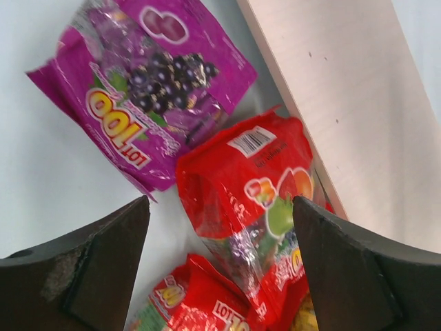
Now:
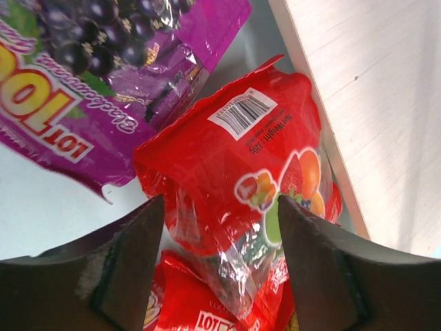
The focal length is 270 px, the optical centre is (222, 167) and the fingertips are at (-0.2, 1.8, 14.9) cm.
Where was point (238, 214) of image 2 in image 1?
[247, 206]
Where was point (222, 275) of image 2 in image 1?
[235, 254]
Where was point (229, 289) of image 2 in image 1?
[240, 267]
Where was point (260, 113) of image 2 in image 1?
[263, 141]
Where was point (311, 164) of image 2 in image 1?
[303, 181]
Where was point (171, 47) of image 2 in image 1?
[204, 98]
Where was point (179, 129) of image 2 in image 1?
[207, 148]
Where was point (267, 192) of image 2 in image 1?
[268, 194]
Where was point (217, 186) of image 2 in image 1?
[233, 186]
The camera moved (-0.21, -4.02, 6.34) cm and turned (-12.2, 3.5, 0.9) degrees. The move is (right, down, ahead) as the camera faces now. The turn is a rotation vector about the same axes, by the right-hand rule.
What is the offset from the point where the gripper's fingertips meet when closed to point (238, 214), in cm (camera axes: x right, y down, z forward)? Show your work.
In image 1: (247, 206)
Lens distortion: small
Corrected for the turn = (247, 206) rotated by (12.2, -3.5, -0.9) degrees = (230, 148)
Disparity in y = 148 - 214 = -66 px
Pixels from centre = 148 - 167 = -19 px
Depth = (focal length * move down - pixels from centre * move ahead) / disparity = (270 * (-4.02) - (-19) * 6.34) / (-66) = (-1085.4 - (-120.46)) / (-66) = -964.94 / (-66) = 14.6 cm
Right of the camera = (x - centre x) * depth / focal length = (238 - 222) * 14.6 / 270 = 0.9 cm
Down from the camera = (y - centre y) * depth / focal length = (214 - 167) * 14.6 / 270 = 2.5 cm
From the fingertips = (right, down, depth) - fingertips = (0.9, 2.5, 14.6) - (-0.2, 1.8, 14.9) = (1.1, 0.7, -0.3) cm
Would the fingertips close on that exact spot? yes
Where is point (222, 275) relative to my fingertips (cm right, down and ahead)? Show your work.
In image 1: (235, 254)
Lens distortion: small
Corrected for the turn = (235, 254) rotated by (12.2, -3.5, -0.9) degrees = (219, 194)
Disparity in y = 194 - 275 = -81 px
Pixels from centre = 194 - 167 = 27 px
Depth = (focal length * move down - pixels from centre * move ahead) / disparity = (270 * (-4.02) - 27 * 6.34) / (-81) = (-1085.4 - 171.18) / (-81) = -1256.58 / (-81) = 15.5 cm
Right of the camera = (x - centre x) * depth / focal length = (222 - 222) * 15.5 / 270 = 0.0 cm
Down from the camera = (y - centre y) * depth / focal length = (275 - 167) * 15.5 / 270 = 6.2 cm
From the fingertips = (right, down, depth) - fingertips = (0.0, 6.2, 15.5) - (-0.2, 1.8, 14.9) = (0.2, 4.4, 0.6) cm
Would the fingertips close on that exact spot? no
